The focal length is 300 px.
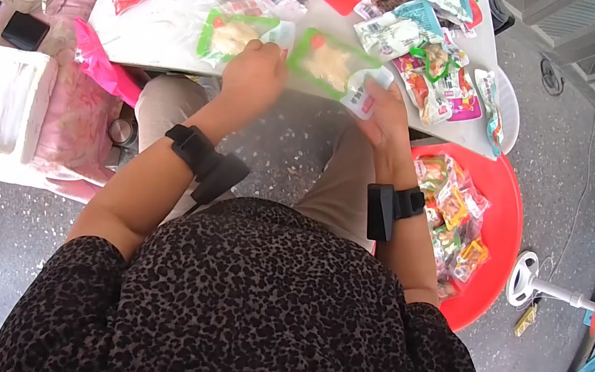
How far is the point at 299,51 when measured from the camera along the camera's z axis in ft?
1.304

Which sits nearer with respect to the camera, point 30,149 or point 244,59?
point 244,59

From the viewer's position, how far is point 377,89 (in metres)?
0.382

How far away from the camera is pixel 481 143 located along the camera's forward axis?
49.1cm

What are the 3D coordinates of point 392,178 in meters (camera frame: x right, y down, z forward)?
(0.127, -0.010, 0.388)

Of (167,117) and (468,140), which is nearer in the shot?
(167,117)

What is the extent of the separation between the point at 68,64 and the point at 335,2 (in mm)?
509

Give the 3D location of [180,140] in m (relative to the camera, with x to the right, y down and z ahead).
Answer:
(-0.123, -0.050, 0.300)

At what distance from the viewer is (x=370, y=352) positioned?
0.184 m

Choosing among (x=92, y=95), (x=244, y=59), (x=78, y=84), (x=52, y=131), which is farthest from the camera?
(x=92, y=95)

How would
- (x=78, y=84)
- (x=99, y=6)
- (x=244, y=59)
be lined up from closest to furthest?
(x=244, y=59) → (x=99, y=6) → (x=78, y=84)

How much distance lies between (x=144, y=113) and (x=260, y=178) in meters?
0.494

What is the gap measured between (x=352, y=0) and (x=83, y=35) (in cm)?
46.1

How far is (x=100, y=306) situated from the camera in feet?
0.512

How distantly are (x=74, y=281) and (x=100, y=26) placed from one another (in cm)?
44.3

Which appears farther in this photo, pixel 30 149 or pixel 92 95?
pixel 92 95

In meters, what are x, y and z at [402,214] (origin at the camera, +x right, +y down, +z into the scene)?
(0.138, 0.035, 0.374)

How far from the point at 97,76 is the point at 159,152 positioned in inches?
9.68

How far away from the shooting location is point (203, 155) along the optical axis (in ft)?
1.034

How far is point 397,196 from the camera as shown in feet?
1.234

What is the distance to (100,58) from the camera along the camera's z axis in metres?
0.376

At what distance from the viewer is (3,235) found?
2.335 feet

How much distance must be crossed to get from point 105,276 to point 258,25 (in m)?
0.401
